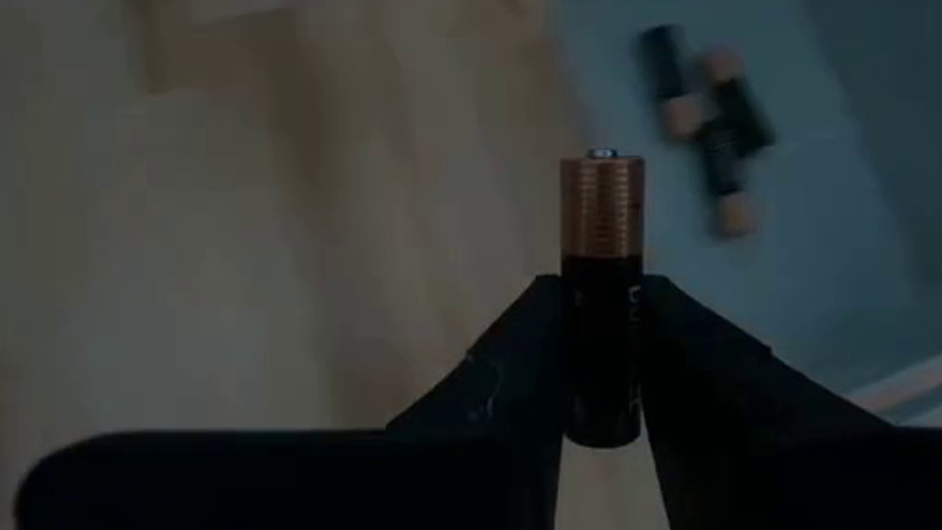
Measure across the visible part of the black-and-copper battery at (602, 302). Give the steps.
Actual size ≈ 4.7 cm
Opposite edges: (602, 156), (602, 448)
Apparent size = 448 − 156 = 292 px
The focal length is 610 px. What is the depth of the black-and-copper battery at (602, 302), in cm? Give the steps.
Depth = focal length × actual size / apparent size = 610 × 4.7 / 292 = 9.8 cm
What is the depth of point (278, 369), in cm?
22.4
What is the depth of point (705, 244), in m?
0.25
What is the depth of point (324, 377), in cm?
22.5
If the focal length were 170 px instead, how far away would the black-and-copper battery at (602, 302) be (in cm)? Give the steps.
Depth = focal length × actual size / apparent size = 170 × 4.7 / 292 = 2.7 cm
